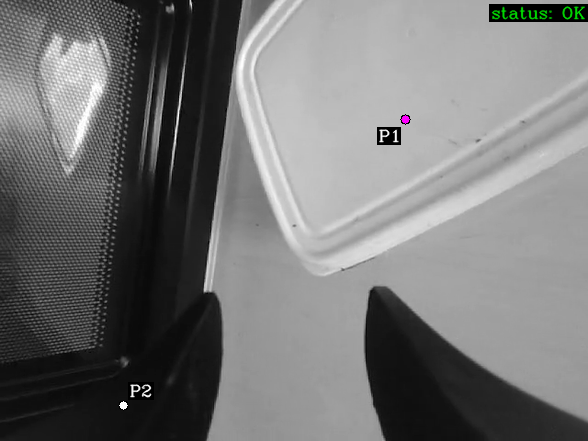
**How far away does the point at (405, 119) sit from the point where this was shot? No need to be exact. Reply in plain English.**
About 176 mm from the camera.

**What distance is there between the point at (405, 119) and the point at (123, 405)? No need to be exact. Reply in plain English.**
My estimate is 143 mm.

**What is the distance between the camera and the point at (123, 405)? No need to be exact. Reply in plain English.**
It's roughly 68 mm from the lens.

